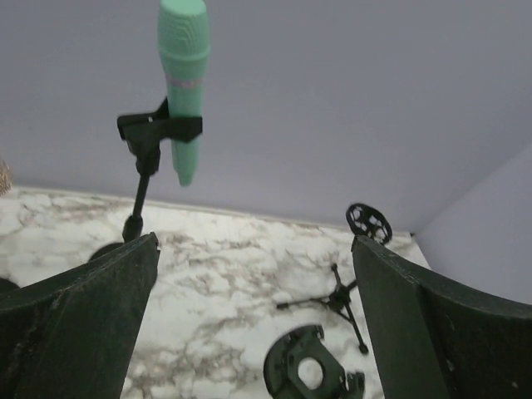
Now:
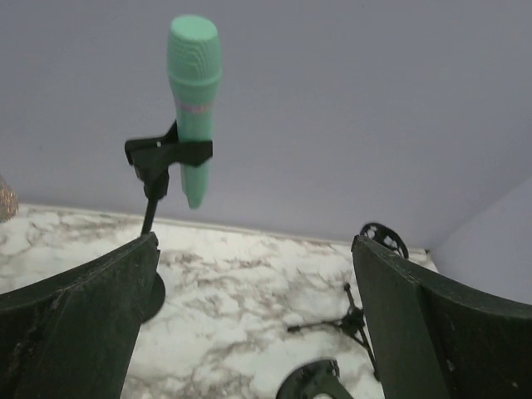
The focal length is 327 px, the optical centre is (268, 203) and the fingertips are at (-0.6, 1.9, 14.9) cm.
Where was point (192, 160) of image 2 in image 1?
[183, 135]
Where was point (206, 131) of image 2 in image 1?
[196, 107]
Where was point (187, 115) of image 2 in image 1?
[178, 91]
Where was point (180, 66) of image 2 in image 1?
[171, 41]
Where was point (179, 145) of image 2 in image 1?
[170, 121]
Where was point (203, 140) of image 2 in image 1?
[193, 116]
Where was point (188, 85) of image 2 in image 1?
[178, 60]
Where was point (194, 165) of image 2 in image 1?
[185, 141]
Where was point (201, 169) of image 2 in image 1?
[191, 145]
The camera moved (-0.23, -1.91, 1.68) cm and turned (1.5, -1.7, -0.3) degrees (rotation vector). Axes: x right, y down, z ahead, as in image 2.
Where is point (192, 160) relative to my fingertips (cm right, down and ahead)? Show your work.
Match in image 1: (183, 135)
Lens distortion: small
Without the rotation = (183, 135) rotated by (-1.5, 1.7, 0.3) degrees = (194, 144)
Disparity in y = 144 - 160 = -16 px
Pixels from centre = 144 - 203 = -59 px
Depth = (focal length · move down - pixels from centre · move ahead) / disparity = (327 · (-1.91) - (-59) · 1.68) / (-16) = (-624.57 - (-99.12)) / (-16) = -525.45 / (-16) = 32.8 cm
Right of the camera = (x - centre x) · depth / focal length = (192 - 268) · 32.8 / 327 = -7.6 cm
Down from the camera = (y - centre y) · depth / focal length = (160 - 203) · 32.8 / 327 = -4.3 cm
From the fingertips = (right, down, depth) - fingertips = (-7.6, -4.3, 32.8) - (-0.6, 1.9, 14.9) = (-7.0, -6.2, 17.9) cm
Would closing now pinch that exact spot? no
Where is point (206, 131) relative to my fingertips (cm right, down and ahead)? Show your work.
Match in image 1: (196, 107)
Lens distortion: small
Without the rotation = (196, 107) rotated by (-1.5, 1.7, 0.3) degrees = (207, 116)
Disparity in y = 116 - 131 = -15 px
Pixels from centre = 116 - 203 = -87 px
Depth = (focal length · move down - pixels from centre · move ahead) / disparity = (327 · (-1.91) - (-87) · 1.68) / (-15) = (-624.57 - (-146.16)) / (-15) = -478.41 / (-15) = 31.9 cm
Right of the camera = (x - centre x) · depth / focal length = (206 - 268) · 31.9 / 327 = -6.0 cm
Down from the camera = (y - centre y) · depth / focal length = (131 - 203) · 31.9 / 327 = -7.0 cm
From the fingertips = (right, down, depth) - fingertips = (-6.0, -7.0, 31.9) - (-0.6, 1.9, 14.9) = (-5.4, -8.9, 17.0) cm
Would closing now pinch that exact spot? no
